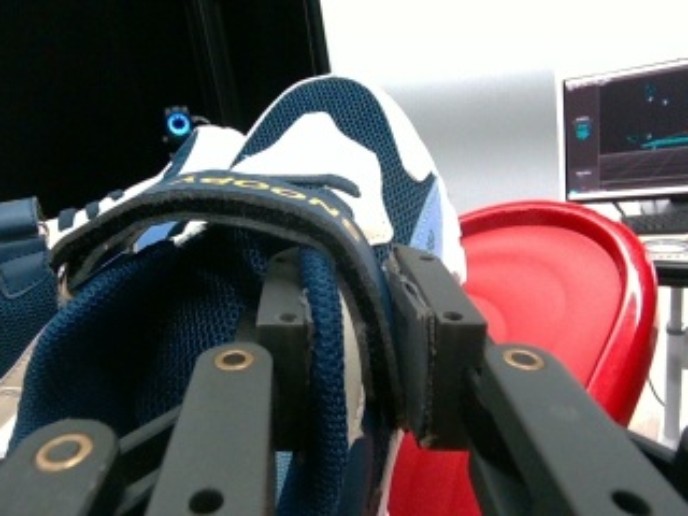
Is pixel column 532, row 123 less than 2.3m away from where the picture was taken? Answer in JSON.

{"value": true}

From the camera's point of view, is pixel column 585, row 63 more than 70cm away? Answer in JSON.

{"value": true}

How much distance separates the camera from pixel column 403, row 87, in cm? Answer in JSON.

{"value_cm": 155.5}

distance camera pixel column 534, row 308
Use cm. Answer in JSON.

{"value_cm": 22.9}

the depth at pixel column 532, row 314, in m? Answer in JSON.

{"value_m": 0.227}

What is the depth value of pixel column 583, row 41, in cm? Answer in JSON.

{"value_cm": 131.1}

